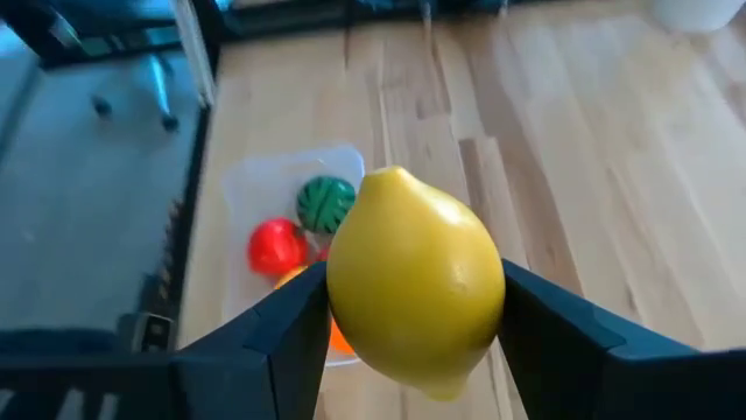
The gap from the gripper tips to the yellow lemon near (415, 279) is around 3.0 cm.
